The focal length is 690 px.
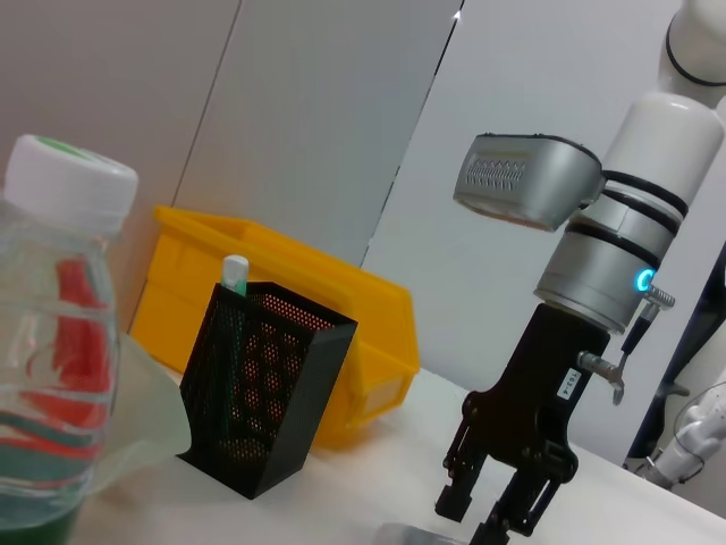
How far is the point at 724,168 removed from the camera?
2.578 ft

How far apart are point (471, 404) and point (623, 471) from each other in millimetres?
419

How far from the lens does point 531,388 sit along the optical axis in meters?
0.391

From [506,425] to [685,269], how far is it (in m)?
0.506

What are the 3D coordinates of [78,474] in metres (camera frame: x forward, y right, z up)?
(0.197, -0.078, -0.056)

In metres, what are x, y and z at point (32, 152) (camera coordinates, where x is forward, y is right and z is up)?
(0.175, -0.081, 0.031)

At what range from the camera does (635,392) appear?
0.818m

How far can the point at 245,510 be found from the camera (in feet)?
1.290

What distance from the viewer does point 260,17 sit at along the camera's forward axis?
1.903 ft

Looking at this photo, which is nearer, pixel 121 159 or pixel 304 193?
pixel 121 159

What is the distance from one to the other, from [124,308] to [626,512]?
476mm

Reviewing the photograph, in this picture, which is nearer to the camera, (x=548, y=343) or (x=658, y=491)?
(x=548, y=343)

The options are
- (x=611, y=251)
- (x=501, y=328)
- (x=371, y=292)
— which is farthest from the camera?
(x=501, y=328)

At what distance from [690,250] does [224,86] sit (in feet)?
1.821

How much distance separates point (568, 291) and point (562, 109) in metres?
0.523

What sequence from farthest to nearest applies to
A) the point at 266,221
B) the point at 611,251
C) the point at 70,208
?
the point at 266,221 → the point at 611,251 → the point at 70,208

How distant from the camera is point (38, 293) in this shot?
184 mm

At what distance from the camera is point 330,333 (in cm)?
41.2

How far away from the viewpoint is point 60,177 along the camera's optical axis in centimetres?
17.4

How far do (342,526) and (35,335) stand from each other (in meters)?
0.277

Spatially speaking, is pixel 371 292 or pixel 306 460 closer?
pixel 306 460

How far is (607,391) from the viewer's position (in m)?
0.829

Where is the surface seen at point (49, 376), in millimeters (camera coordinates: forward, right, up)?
(187, -82, -27)
